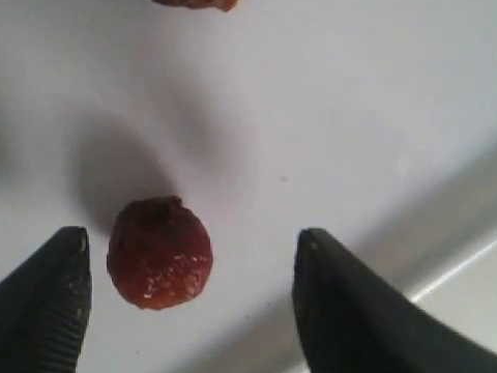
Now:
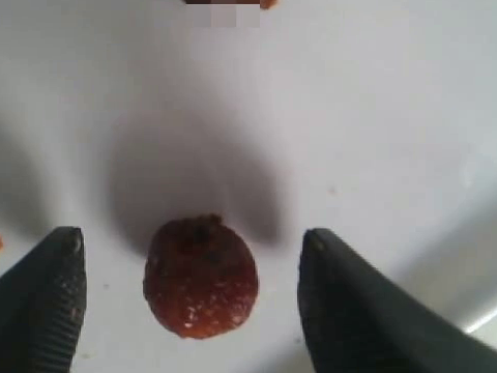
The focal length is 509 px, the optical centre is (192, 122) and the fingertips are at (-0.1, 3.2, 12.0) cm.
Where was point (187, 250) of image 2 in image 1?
[149, 228]
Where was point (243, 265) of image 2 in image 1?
[200, 242]
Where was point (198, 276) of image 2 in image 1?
[158, 251]
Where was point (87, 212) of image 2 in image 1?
[56, 193]
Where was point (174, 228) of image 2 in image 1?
[137, 208]
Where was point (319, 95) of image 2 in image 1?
[273, 90]
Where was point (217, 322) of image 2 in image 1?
[174, 294]
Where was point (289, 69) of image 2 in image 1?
[246, 66]
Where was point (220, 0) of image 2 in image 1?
[185, 2]
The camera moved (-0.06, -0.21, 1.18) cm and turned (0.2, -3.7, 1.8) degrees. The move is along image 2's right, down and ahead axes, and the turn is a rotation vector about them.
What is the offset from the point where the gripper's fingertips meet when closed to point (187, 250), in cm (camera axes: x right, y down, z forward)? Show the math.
Match in image 1: (149, 228)
Lens distortion: small, but there's too little parallax to triangulate reliably
Depth ≈ 11.5 cm
Right of the camera = (x - centre x) × depth / focal length = (187 - 192) × 11.5 / 509 = -0.1 cm
Down from the camera = (y - centre y) × depth / focal length = (250 - 122) × 11.5 / 509 = 2.9 cm
Offset = (right, down, depth) - fingertips = (-0.1, 2.9, 11.5) - (-0.1, 3.2, 12.0) = (0.0, -0.3, -0.5) cm
Between the fingers? yes
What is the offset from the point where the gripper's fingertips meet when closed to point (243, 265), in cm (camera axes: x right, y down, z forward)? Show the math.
Match in image 1: (200, 242)
Lens distortion: small
With the camera's turn undone = (200, 242) rotated by (-0.2, 3.7, -1.8) degrees = (237, 243)
Disparity in y = 243 - 265 = -22 px
Pixels from centre = 243 - 122 = 121 px
Depth = (focal length × move down - pixels from centre × move ahead) / disparity = (509 × (-0.21) - 121 × 1.18) / (-22) = (-106.89 - 142.78) / (-22) = -249.67 / (-22) = 11.3 cm
Right of the camera = (x - centre x) × depth / focal length = (243 - 192) × 11.3 / 509 = 1.1 cm
Down from the camera = (y - centre y) × depth / focal length = (265 - 122) × 11.3 / 509 = 3.2 cm
Offset = (right, down, depth) - fingertips = (1.1, 3.2, 11.3) - (-0.1, 3.2, 12.0) = (1.2, 0.0, -0.7) cm
Between the fingers? yes
